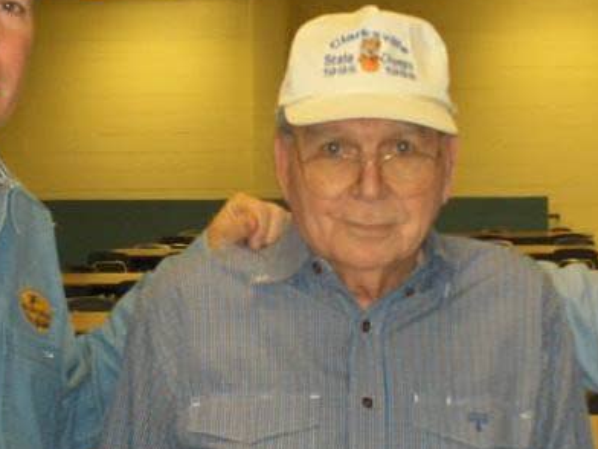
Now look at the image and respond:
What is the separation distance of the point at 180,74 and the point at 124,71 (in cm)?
60

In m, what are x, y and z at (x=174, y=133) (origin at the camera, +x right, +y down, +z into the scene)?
(-1.25, -0.92, 12.17)

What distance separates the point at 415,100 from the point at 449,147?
0.43ft

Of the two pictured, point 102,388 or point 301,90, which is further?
point 102,388

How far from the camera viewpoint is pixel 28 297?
6.47ft

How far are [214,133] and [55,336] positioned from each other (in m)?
10.1

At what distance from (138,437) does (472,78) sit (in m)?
10.5

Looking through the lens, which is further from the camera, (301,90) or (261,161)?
(261,161)

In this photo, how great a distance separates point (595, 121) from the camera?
38.8 ft

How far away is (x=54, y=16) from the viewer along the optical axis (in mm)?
12346

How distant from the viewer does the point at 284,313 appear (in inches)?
71.5

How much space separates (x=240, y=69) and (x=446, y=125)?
10.3m

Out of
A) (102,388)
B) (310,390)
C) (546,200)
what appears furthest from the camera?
(546,200)

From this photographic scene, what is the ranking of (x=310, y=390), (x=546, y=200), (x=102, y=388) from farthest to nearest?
(x=546, y=200) → (x=102, y=388) → (x=310, y=390)

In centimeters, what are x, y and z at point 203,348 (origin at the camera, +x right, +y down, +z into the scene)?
(-14, 18, 180)

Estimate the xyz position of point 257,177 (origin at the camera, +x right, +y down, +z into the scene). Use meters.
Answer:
(-0.41, -0.46, 11.93)

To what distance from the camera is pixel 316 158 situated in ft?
6.04

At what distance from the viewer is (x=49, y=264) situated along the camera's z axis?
2079 mm

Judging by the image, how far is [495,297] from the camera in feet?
6.05

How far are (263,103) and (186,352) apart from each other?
32.8 ft

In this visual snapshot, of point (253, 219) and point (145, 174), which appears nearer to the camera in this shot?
point (253, 219)

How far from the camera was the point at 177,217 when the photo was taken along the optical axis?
12.0m

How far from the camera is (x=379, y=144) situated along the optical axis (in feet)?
5.97
